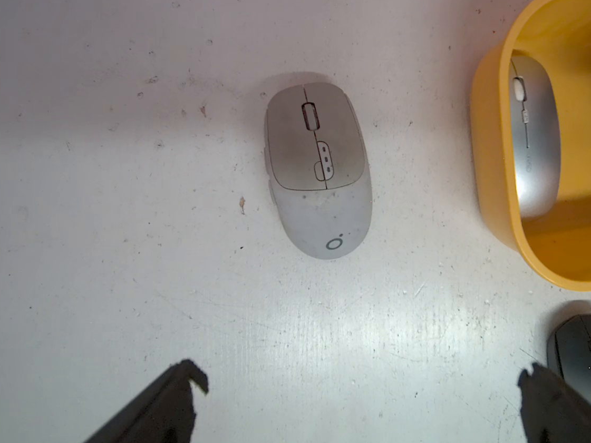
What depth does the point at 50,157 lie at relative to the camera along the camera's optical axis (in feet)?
0.816

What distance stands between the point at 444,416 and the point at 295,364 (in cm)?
12.1

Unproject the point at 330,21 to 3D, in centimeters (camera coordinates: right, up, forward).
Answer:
(2.4, 12.8, 23.0)

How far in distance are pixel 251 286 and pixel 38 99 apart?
17.2cm

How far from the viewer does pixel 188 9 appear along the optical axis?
233 mm

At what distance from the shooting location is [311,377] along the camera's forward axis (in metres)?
0.265

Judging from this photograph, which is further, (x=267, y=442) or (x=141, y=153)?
(x=267, y=442)

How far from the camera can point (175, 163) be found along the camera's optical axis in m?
0.247

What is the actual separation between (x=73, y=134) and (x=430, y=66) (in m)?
0.238

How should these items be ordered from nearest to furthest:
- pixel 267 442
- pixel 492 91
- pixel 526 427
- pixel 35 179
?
1. pixel 526 427
2. pixel 492 91
3. pixel 35 179
4. pixel 267 442

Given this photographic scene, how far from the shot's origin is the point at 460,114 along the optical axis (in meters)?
0.236

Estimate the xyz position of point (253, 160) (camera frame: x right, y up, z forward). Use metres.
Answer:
(-0.026, 0.040, 0.245)

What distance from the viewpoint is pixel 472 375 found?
10.32 inches

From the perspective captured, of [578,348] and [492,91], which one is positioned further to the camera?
[578,348]

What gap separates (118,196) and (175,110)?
0.063 m

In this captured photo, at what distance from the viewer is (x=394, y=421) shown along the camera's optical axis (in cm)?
26.8

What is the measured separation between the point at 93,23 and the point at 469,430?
37.4 centimetres

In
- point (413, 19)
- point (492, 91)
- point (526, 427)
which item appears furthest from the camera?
point (413, 19)

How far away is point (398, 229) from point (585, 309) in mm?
168

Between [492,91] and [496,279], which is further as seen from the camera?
[496,279]

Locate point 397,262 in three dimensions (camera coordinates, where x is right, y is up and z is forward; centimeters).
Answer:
(7.5, -2.8, 25.2)

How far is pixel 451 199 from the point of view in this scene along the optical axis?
0.245 meters

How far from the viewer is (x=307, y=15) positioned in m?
0.230
